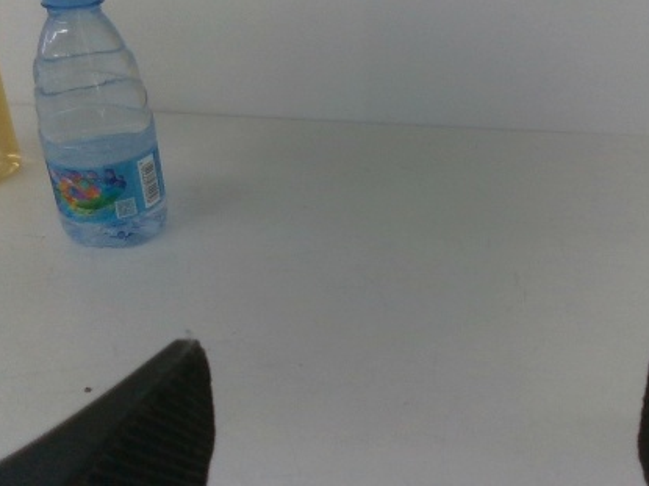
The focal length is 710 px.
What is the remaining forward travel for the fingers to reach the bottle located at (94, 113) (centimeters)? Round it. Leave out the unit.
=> 29
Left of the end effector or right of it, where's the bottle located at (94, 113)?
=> left
